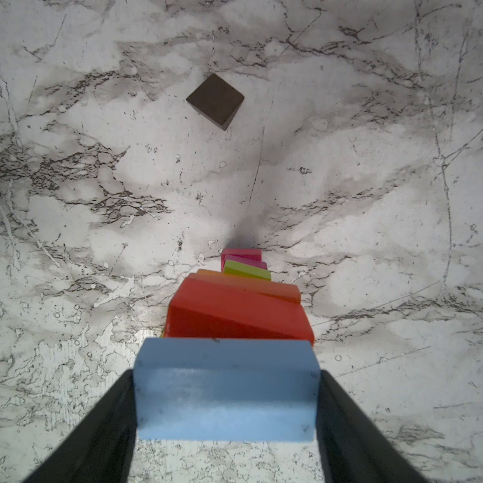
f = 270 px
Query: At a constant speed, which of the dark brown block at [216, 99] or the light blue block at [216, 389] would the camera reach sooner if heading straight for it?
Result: The light blue block
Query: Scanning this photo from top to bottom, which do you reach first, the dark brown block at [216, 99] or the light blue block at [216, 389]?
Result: The dark brown block
